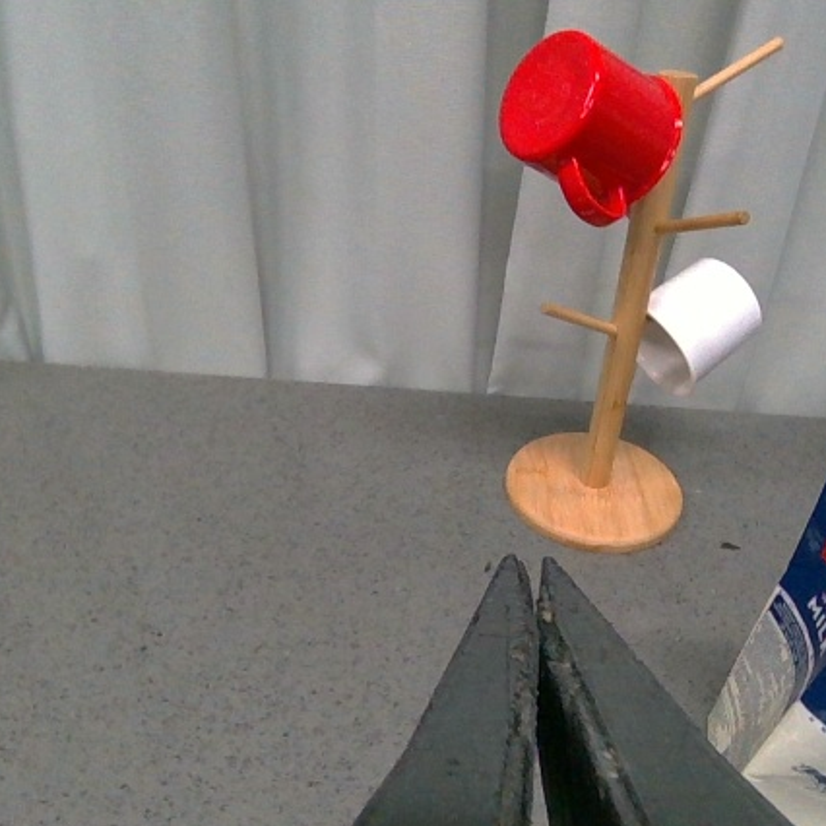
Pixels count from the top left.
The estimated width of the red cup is nine centimetres.
